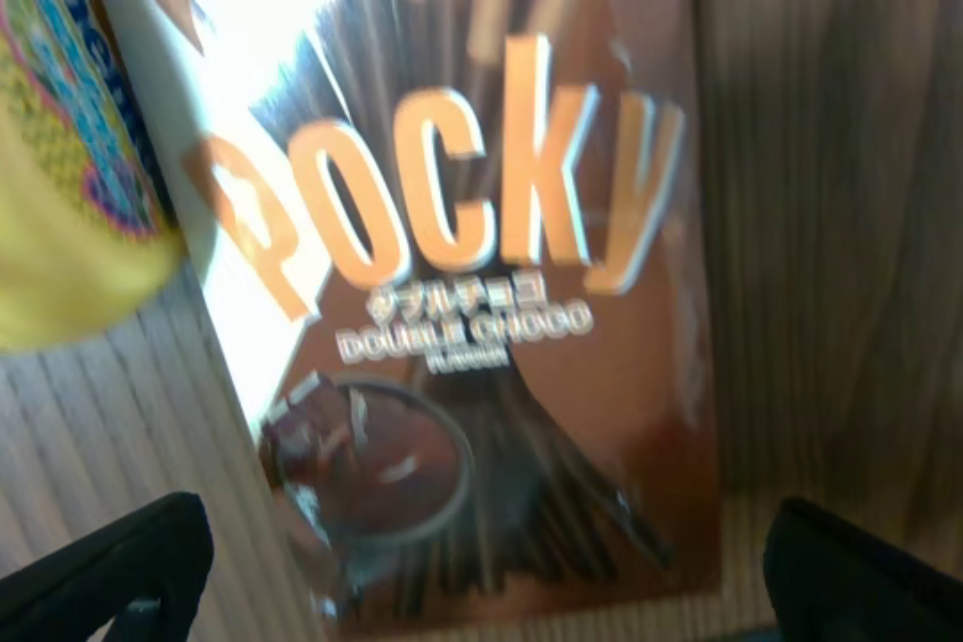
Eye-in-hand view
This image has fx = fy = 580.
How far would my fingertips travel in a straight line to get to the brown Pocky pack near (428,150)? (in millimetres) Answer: The brown Pocky pack near (428,150) is 60 mm away.
